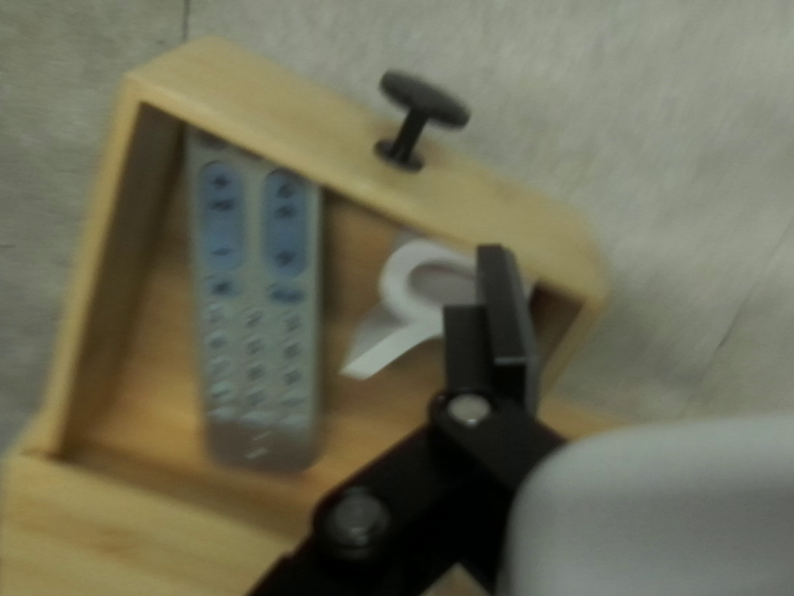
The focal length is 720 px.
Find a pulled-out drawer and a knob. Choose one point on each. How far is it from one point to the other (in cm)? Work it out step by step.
Pulled-out drawer: pixel (271, 117), depth ≈ 22.5 cm
Knob: pixel (423, 100), depth ≈ 22.8 cm
Gap in the image plane ≈ 4.7 cm
Depth gap = 22.8 − 22.5 = 0.3 cm
Distance = √(gap in the image plane² + depth gap²) = √(4.7² + 0.3²) = 4.7 cm
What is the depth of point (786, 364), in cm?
40.3
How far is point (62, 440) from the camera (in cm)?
28.4
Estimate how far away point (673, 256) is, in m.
0.376
